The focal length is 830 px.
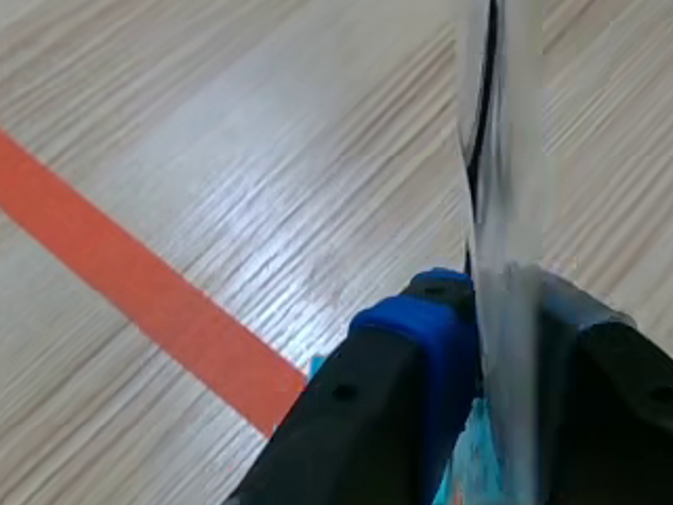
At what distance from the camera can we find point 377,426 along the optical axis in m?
0.09

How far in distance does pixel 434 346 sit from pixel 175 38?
23.2 cm

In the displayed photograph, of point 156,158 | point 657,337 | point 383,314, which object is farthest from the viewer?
point 156,158

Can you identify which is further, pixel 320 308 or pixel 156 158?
pixel 156 158

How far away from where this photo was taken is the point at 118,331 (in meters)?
0.25

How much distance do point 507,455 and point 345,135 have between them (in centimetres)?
17.5

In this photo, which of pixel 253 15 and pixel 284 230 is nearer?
pixel 284 230

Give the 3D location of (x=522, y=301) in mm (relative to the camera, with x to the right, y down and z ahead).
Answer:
(26, 7, 114)

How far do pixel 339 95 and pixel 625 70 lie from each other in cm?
10.1

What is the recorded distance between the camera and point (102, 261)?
0.26 meters

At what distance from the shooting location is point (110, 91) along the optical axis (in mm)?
301

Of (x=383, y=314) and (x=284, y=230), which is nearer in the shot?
(x=383, y=314)

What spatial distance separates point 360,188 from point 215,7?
4.00 inches

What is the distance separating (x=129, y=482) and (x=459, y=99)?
6.28 inches

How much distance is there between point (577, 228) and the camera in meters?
0.25

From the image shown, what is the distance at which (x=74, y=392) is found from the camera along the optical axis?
0.24 metres

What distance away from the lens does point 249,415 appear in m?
0.23

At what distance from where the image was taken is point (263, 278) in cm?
25.4

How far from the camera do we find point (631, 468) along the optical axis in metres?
0.09

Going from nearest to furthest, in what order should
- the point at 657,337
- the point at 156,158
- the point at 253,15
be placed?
the point at 657,337 < the point at 156,158 < the point at 253,15

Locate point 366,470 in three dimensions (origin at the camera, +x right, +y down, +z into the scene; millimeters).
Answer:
(3, 23, 87)

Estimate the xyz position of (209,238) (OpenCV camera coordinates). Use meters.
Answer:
(-0.039, -0.004, 0.264)
